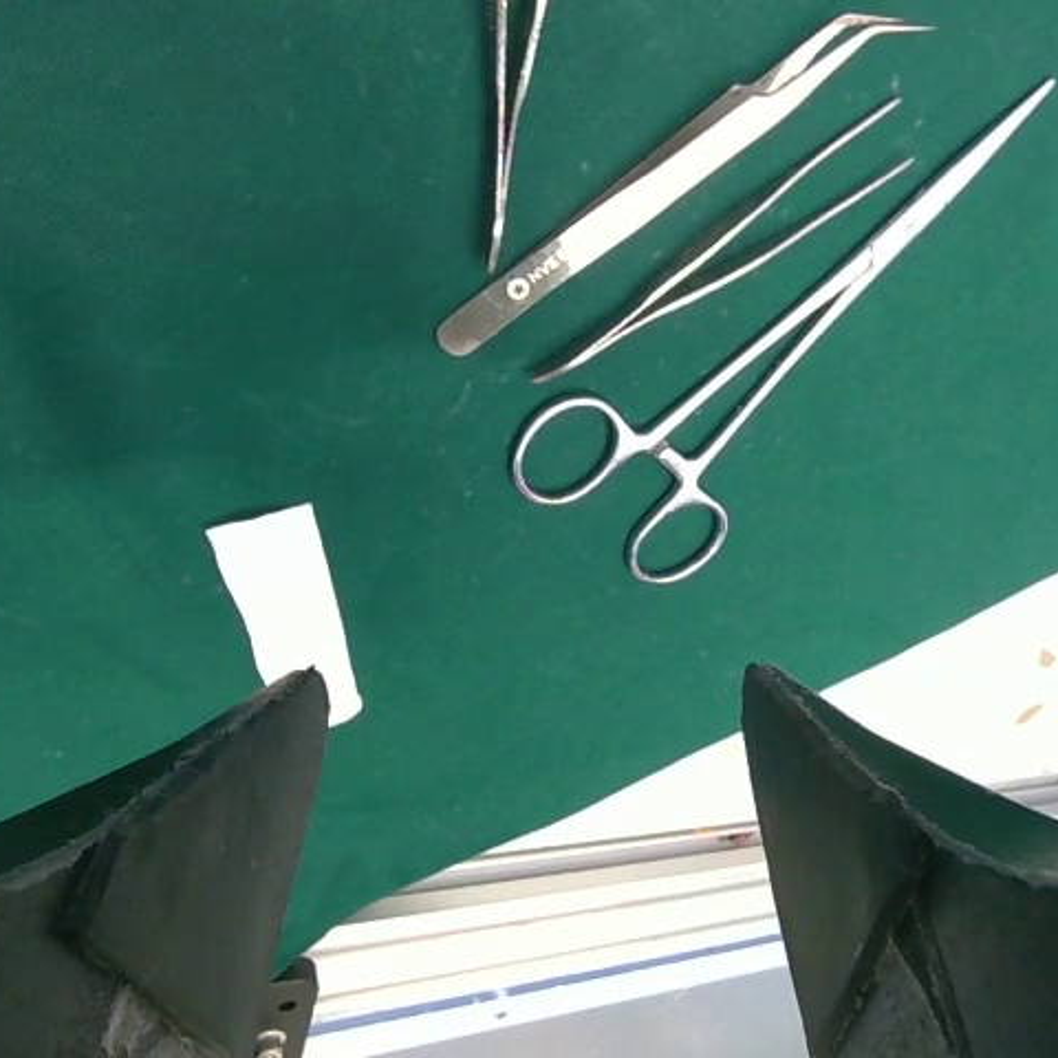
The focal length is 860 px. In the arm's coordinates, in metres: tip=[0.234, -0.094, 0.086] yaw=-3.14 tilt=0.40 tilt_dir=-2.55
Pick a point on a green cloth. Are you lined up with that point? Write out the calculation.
Green cloth: at (175, 236)
Spot straight below the gripper: (443, 468)
Offset right in the picture: about -0.045 m
Offset up in the picture: about 0.059 m
Picture right, in the arm's axes = (cos(yaw), sin(yaw)) = (cos(-3.14), sin(-3.14)) = (-1.000, -0.002)
Picture up, in the arm's axes = (-sin(yaw), cos(yaw)) = (0.002, -1.000)
Move = offset right * picture right + offset up * picture up = -0.045 * (-1.000, -0.002) + 0.059 * (0.002, -1.000) = (0.045, -0.059) m
Goal = tip + move = (0.234, -0.094) + (0.045, -0.059) = (0.279, -0.153) m
Distance to move = sqrt(0.045^2 + (-0.059)^2) = 0.074 m
Lined up (within 0.02 m)? 0.074 >= 0.02, so no
